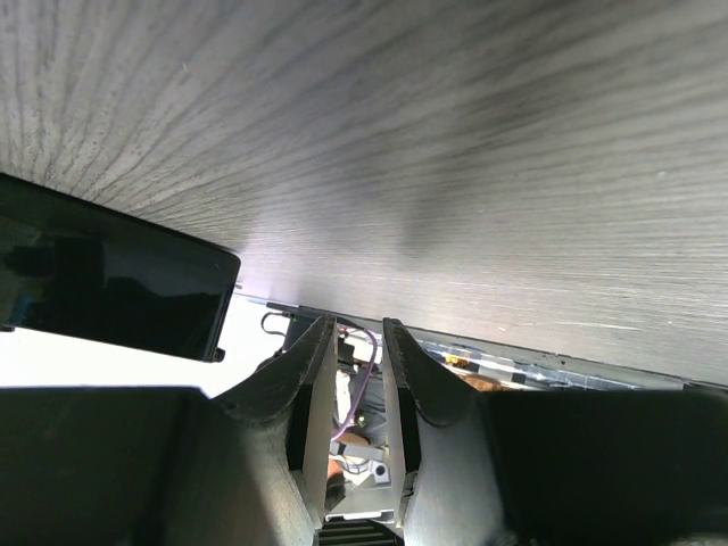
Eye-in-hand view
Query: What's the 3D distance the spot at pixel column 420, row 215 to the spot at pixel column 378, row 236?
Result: 2.5 cm.
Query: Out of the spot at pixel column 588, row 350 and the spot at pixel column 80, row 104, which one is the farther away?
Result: The spot at pixel column 588, row 350.
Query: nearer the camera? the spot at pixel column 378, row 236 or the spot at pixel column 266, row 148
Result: The spot at pixel column 266, row 148.
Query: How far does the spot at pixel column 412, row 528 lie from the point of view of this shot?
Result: 7.8 cm.
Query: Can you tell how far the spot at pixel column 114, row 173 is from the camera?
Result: 11.6 cm.
